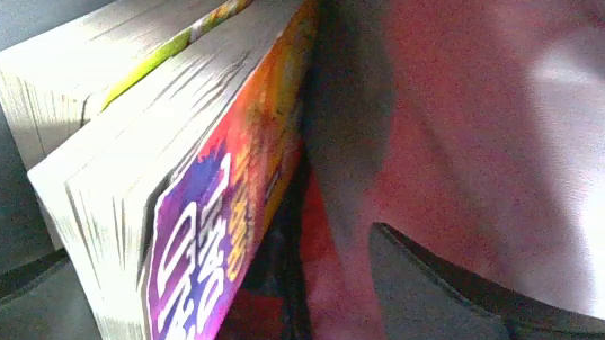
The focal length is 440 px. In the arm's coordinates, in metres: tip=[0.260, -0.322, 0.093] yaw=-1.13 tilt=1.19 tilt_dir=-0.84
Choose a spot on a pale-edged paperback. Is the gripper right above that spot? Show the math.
Pale-edged paperback: pixel (106, 69)
Going straight down, the gripper lands at: (230, 227)
Error right in the picture ~ -0.017 m
Error up in the picture ~ 0.059 m
Picture right, in the arm's axes = (cos(yaw), sin(yaw)) = (cos(-1.13), sin(-1.13)) = (0.427, -0.904)
Picture up, in the arm's axes = (-sin(yaw), cos(yaw)) = (0.904, 0.427)
Move = error right * picture right + error up * picture up = -0.017 * (0.427, -0.904) + 0.059 * (0.904, 0.427) = (0.046, 0.041) m
Goal = tip + move = (0.260, -0.322) + (0.046, 0.041) = (0.306, -0.281) m
Length of the move = sqrt(0.046**2 + 0.041**2) = 0.062 m
Lined up (within 0.02 m)? 0.062 >= 0.02, so no
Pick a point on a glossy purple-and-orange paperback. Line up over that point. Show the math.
Glossy purple-and-orange paperback: pixel (231, 171)
Going straight down, the gripper lands at: (230, 227)
Error right in the picture ~ -0.003 m
Error up in the picture ~ 0.026 m
Picture right, in the arm's axes = (cos(yaw), sin(yaw)) = (cos(-1.13), sin(-1.13)) = (0.427, -0.904)
Picture up, in the arm's axes = (-sin(yaw), cos(yaw)) = (0.904, 0.427)
Move = error right * picture right + error up * picture up = -0.003 * (0.427, -0.904) + 0.026 * (0.904, 0.427) = (0.022, 0.014) m
Goal = tip + move = (0.260, -0.322) + (0.022, 0.014) = (0.282, -0.308) m
Length of the move = sqrt(0.022**2 + 0.014**2) = 0.026 m
Lined up before moving (within 0.02 m)? 0.026 >= 0.02, so no
